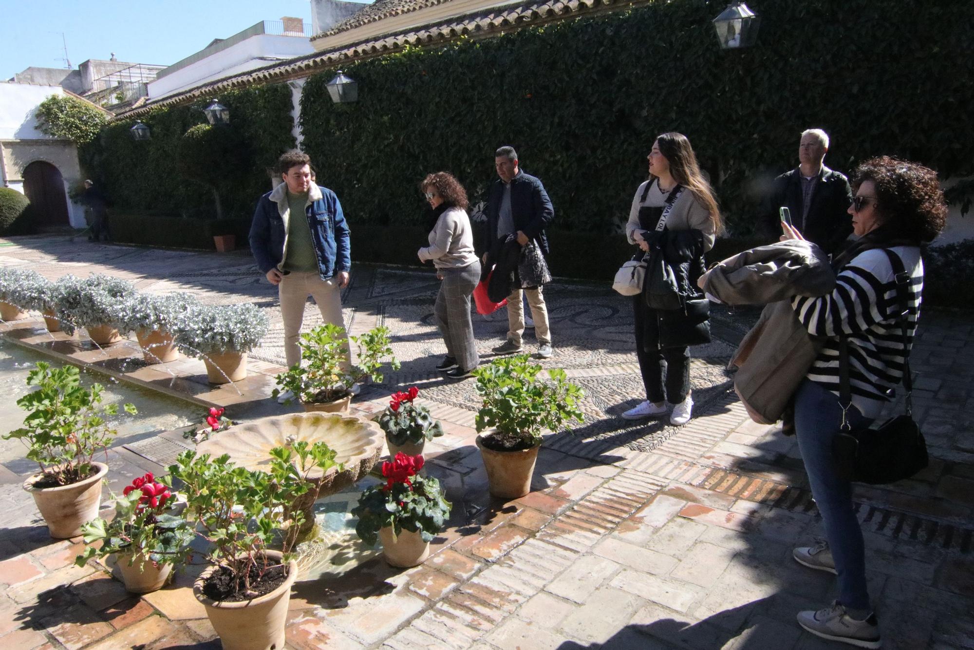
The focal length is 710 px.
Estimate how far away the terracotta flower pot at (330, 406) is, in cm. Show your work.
Endpoints: (303, 405), (352, 397)
Physical size ≈ 29.1 cm
Size in the image = √((352 − 303)² + (405 − 397)²) = 50 px
Distance from the camera = focal length × physical size / size in the image = 710 × 29.1 / 50 = 413.2 cm
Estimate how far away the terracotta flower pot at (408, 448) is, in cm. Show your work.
Endpoints: (385, 440), (425, 443)
Physical size ≈ 20.6 cm
Size in the image = √((425 − 385)² + (443 − 440)²) = 40 px
Distance from the camera = focal length × physical size / size in the image = 710 × 20.6 / 40 = 365.7 cm
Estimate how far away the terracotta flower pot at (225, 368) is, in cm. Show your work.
Endpoints: (203, 359), (247, 359)
Physical size ≈ 33.5 cm
Size in the image = 247 − 203 = 44 px
Distance from the camera = focal length × physical size / size in the image = 710 × 33.5 / 44 = 540.6 cm
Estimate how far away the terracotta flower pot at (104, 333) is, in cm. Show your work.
Endpoints: (89, 336), (119, 332)
Physical size ≈ 29.5 cm
Size in the image = √((119 − 89)² + (336 − 332)²) = 30 px
Distance from the camera = focal length × physical size / size in the image = 710 × 29.5 / 30 = 698.2 cm
